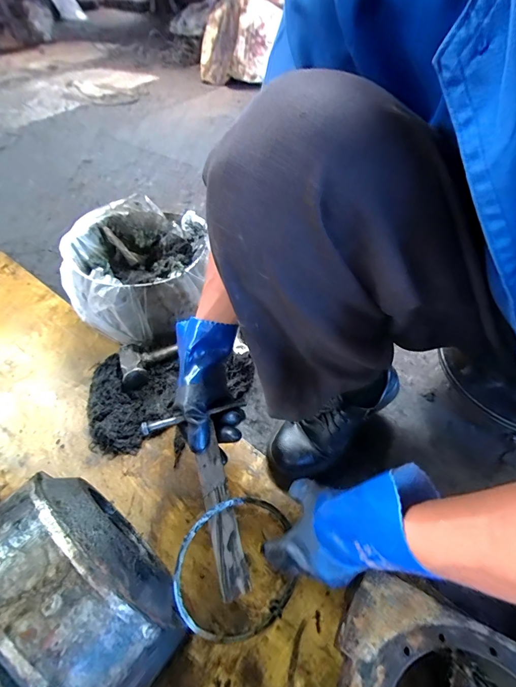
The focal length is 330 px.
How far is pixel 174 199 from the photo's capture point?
4.233 feet

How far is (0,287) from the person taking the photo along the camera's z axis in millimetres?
959

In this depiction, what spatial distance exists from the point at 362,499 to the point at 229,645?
29.2 cm

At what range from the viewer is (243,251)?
0.189 metres

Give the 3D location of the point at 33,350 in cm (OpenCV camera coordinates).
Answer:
(-53.4, 1.8, 78.2)

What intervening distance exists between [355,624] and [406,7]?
1.759ft

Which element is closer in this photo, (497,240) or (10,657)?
(497,240)

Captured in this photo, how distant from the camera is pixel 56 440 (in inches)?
24.42

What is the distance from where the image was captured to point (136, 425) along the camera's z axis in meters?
0.611

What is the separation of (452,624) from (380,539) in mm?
165

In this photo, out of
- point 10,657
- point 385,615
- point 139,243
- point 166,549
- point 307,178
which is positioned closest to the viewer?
point 307,178

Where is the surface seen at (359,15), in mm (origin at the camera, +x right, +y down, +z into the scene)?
(66, -212, 213)

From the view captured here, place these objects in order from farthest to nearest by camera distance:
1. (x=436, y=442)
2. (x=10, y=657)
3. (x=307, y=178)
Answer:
(x=436, y=442) > (x=10, y=657) > (x=307, y=178)

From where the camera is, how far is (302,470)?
552mm

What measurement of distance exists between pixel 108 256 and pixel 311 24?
688mm

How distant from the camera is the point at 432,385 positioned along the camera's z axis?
2.229ft

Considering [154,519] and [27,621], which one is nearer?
[27,621]

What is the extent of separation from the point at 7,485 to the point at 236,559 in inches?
16.95

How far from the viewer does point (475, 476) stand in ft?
1.816

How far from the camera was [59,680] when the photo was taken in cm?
25.1

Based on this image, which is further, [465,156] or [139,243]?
[139,243]

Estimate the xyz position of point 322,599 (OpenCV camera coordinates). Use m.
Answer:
(0.088, 0.351, 0.451)

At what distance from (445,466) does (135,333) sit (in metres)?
0.645
